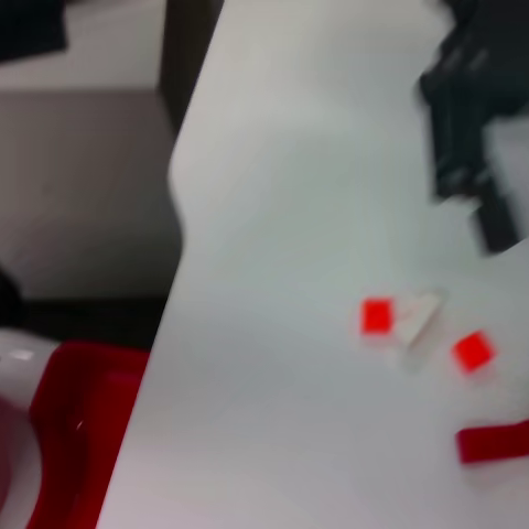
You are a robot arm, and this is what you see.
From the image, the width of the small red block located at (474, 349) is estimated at 0.8 inches.
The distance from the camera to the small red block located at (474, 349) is 14.1 inches.
